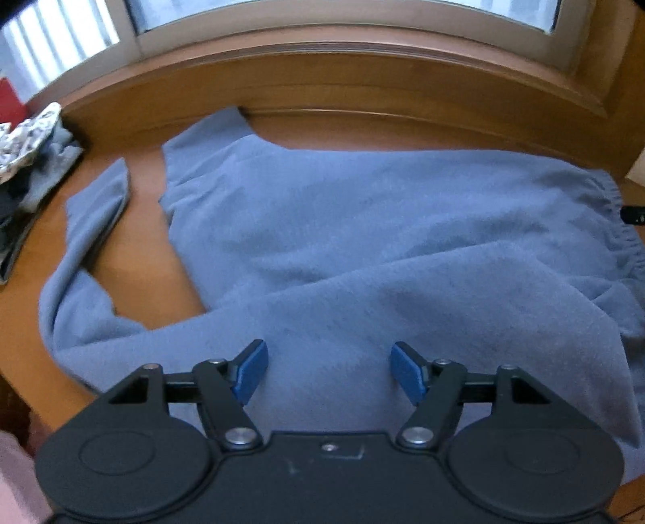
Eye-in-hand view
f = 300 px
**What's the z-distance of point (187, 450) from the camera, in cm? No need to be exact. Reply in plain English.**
In camera coordinates, point (187, 450) has a depth of 5 centimetres.

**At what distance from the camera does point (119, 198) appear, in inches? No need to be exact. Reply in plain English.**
The estimated depth of point (119, 198) from the camera is 12 inches.

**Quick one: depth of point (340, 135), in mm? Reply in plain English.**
From the lens, point (340, 135) is about 302 millimetres away.

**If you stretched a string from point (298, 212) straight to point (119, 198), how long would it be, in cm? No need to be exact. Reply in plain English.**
distance from point (298, 212) to point (119, 198) is roughly 24 centimetres

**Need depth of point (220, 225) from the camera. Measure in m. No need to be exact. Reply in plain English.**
The depth of point (220, 225) is 0.24 metres.

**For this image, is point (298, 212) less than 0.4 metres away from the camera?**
yes

